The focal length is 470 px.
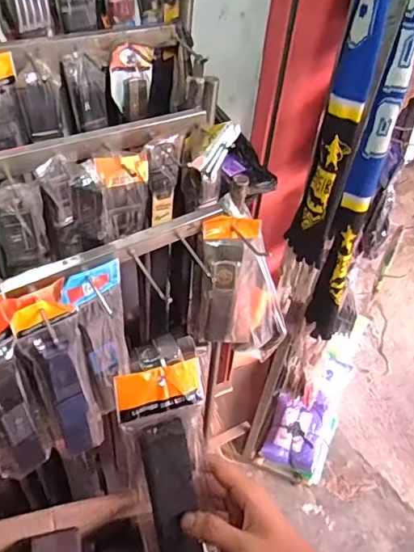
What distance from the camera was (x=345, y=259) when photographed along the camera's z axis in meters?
0.90

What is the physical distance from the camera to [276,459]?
1.53 m

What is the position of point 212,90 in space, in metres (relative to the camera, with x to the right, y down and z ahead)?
(0.008, -0.275, 0.689)

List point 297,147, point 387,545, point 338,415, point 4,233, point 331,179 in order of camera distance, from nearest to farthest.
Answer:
point 4,233
point 331,179
point 297,147
point 387,545
point 338,415

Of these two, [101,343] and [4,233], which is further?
[101,343]

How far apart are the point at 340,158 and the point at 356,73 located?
0.14 m

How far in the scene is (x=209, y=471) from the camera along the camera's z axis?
439mm

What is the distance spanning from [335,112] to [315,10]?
40.8 centimetres

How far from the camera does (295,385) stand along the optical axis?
4.077ft

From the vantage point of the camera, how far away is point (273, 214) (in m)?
1.25

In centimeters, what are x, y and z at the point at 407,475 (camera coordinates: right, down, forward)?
(70.6, 70.2, 165.4)

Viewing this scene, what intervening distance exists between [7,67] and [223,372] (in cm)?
131.5

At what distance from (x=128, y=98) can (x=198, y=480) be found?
0.56m

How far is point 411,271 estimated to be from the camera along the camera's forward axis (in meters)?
2.58

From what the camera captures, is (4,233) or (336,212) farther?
(336,212)

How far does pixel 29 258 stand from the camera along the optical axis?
23.98 inches

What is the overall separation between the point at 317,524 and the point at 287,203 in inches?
40.38

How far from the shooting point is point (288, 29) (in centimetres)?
92.1

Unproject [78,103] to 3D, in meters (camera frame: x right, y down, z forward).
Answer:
(-0.183, -0.247, 0.674)

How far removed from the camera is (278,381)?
1.28 meters

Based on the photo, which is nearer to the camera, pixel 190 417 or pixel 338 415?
pixel 190 417

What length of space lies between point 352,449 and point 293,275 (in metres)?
0.98

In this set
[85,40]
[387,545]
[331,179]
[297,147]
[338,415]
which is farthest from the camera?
[338,415]
